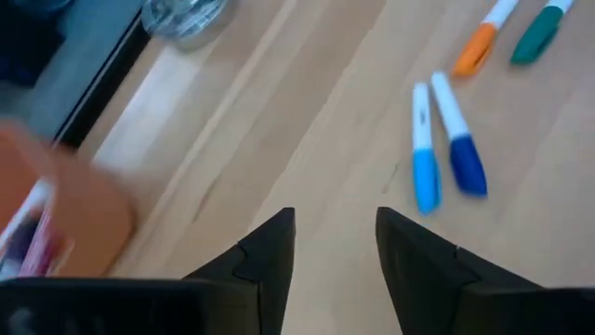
The forward offset of the light-blue marker from the gripper's fingertips along the approach axis is 9 centimetres.
To line the gripper up with the light-blue marker, it needs to move 7 centimetres to the right.
